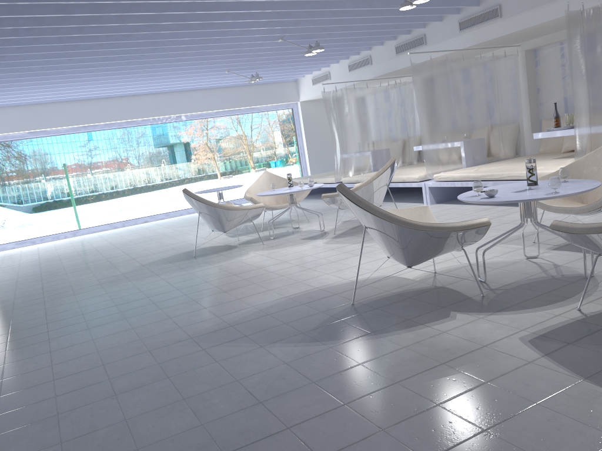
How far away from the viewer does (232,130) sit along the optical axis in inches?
501

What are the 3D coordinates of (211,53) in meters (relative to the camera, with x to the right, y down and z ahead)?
(-1.25, -2.42, 7.33)

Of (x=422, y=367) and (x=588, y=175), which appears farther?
(x=588, y=175)

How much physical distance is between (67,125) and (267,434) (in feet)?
29.4

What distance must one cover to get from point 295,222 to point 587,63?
3.88m

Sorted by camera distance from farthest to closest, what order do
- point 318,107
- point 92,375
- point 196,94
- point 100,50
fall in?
1. point 318,107
2. point 196,94
3. point 100,50
4. point 92,375

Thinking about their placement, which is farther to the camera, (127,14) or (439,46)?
(439,46)

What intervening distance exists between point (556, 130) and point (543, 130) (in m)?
1.40

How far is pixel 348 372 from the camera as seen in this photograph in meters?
2.30

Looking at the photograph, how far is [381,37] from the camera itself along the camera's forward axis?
26.9 feet

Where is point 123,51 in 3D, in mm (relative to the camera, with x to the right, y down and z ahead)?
(-2205, -2154, 6463)

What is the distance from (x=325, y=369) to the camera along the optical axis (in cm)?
237

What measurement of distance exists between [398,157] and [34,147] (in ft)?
24.3

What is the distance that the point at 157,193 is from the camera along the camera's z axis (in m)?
12.0

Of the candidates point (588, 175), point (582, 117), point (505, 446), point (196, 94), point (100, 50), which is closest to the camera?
point (505, 446)

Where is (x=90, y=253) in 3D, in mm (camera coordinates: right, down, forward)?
(-2907, 393, 7191)

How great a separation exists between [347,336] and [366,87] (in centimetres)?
700

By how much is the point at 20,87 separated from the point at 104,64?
5.72 feet

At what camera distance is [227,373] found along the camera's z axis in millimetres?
2489

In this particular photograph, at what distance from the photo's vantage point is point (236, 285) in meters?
4.18

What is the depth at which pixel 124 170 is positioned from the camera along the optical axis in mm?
11617

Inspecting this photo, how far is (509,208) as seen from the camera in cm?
576

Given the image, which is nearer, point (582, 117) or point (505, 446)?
point (505, 446)
